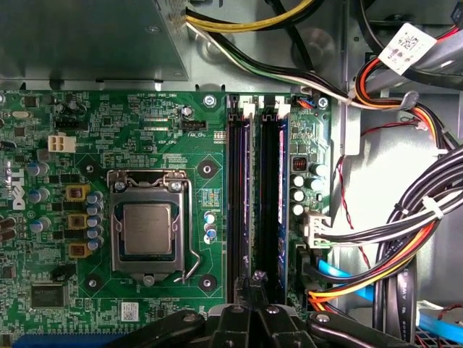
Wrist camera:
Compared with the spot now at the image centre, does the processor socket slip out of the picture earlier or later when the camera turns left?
later
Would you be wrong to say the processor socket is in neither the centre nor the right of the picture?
no
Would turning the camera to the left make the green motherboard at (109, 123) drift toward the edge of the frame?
no
